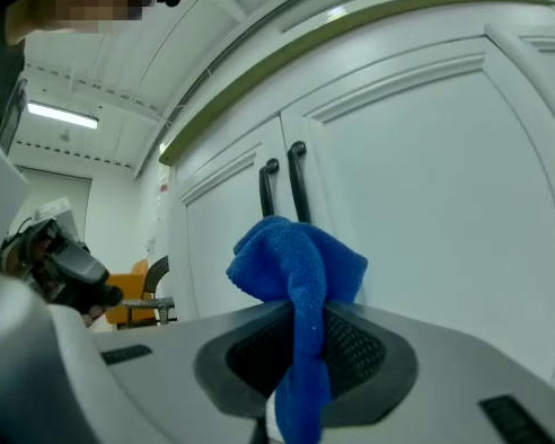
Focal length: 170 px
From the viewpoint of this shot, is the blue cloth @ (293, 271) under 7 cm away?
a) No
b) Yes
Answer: a) No
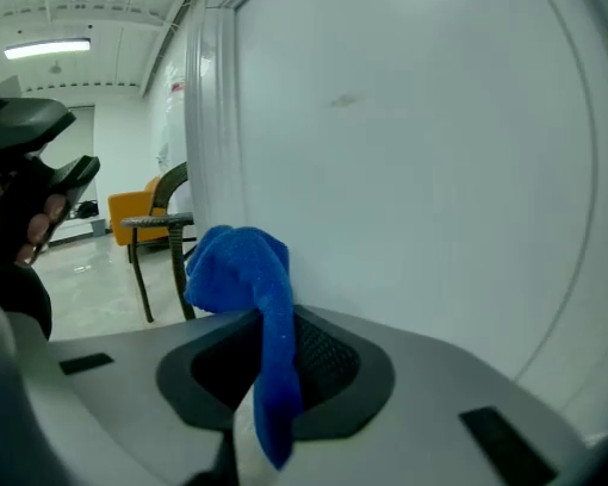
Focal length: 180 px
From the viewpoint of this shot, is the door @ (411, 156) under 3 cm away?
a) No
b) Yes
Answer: a) No
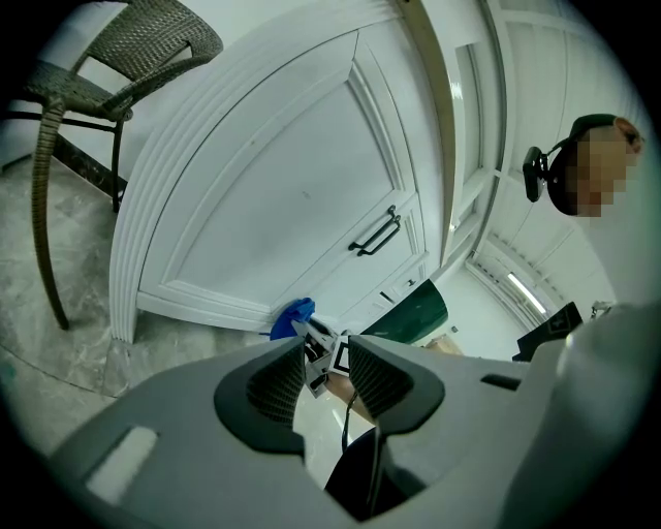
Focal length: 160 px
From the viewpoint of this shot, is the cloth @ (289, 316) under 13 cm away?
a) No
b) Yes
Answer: a) No
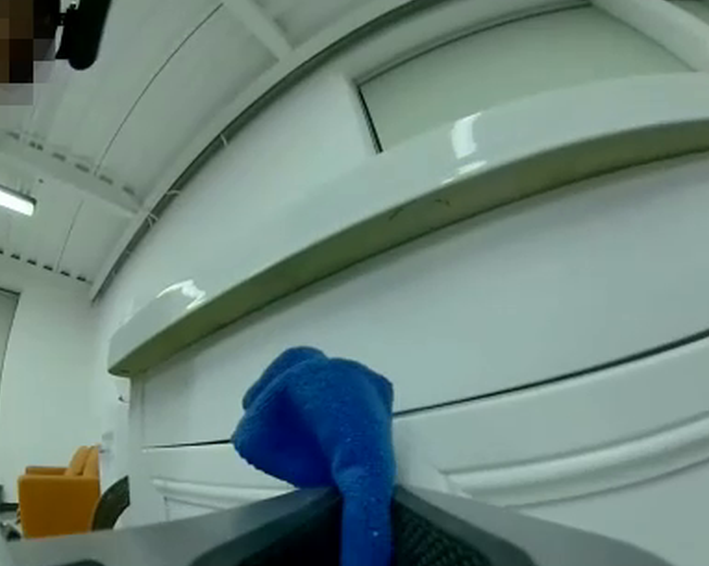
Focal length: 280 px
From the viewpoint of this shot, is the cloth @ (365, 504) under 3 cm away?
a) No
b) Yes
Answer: a) No
